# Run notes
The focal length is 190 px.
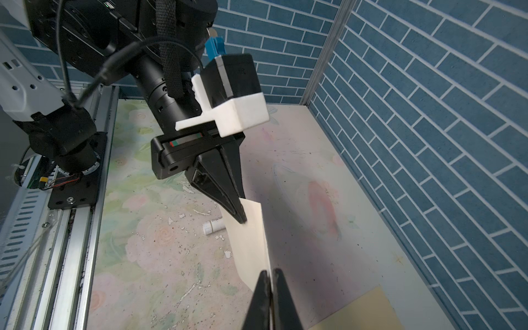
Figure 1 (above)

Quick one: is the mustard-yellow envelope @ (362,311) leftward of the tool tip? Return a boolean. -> false
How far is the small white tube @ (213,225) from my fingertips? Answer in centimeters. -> The small white tube @ (213,225) is 33.7 cm away.
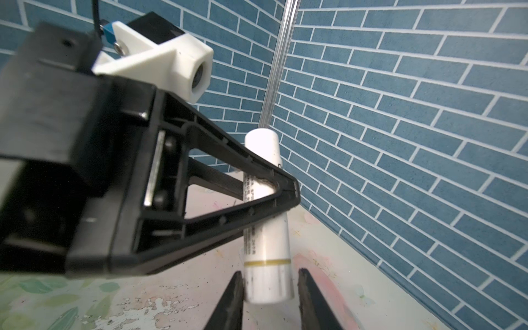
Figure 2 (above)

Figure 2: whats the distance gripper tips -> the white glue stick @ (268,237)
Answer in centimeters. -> Around 2.1 cm, I'd say.
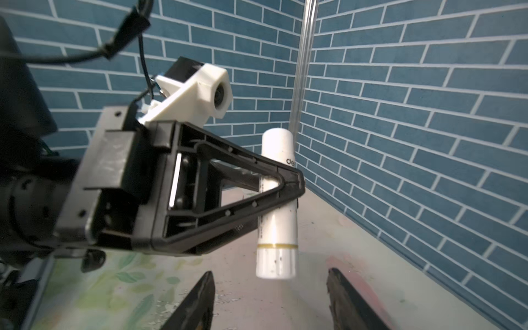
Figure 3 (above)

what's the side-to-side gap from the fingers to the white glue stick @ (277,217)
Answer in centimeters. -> 0.6 cm to the right, roughly.
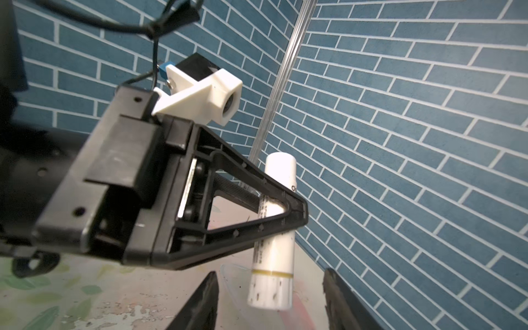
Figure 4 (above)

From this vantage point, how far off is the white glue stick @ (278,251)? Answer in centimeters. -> Depth: 10.5 cm.
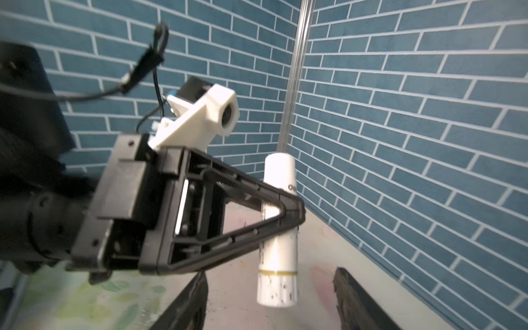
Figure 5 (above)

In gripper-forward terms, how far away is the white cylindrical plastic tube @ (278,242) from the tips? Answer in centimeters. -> Something like 2.1 cm.
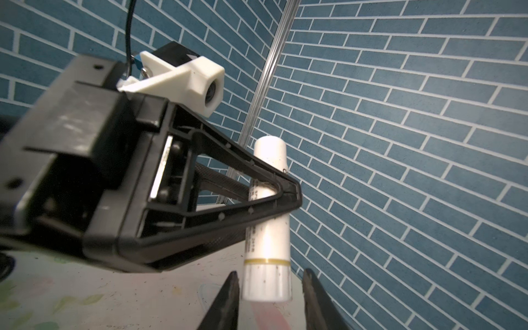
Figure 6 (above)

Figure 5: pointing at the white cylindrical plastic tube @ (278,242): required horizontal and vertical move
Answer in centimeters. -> Roughly 0.7 cm to the right and 0.2 cm up.
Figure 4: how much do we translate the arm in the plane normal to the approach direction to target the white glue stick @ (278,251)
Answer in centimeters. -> The offset is 0.7 cm to the right and 0.3 cm up.
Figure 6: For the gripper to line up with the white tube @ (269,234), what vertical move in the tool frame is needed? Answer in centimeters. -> Move 1.9 cm up.
